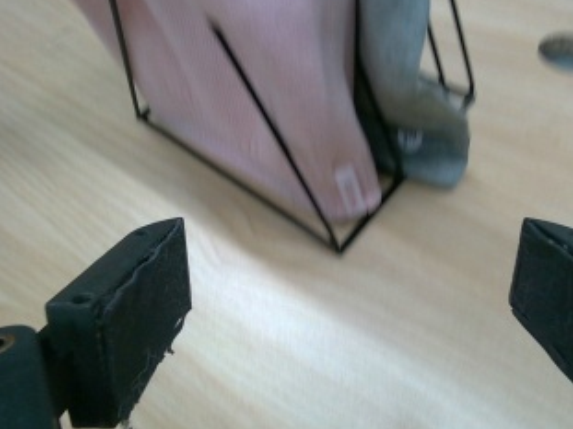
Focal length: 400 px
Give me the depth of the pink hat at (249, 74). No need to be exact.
about 0.17 m
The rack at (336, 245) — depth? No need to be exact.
about 0.22 m
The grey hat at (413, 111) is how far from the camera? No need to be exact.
about 0.20 m
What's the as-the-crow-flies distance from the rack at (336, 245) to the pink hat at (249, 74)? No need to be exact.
about 0.10 m
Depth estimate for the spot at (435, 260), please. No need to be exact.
about 0.21 m
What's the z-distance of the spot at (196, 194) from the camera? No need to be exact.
about 0.26 m
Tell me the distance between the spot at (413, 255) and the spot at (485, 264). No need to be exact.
about 0.04 m
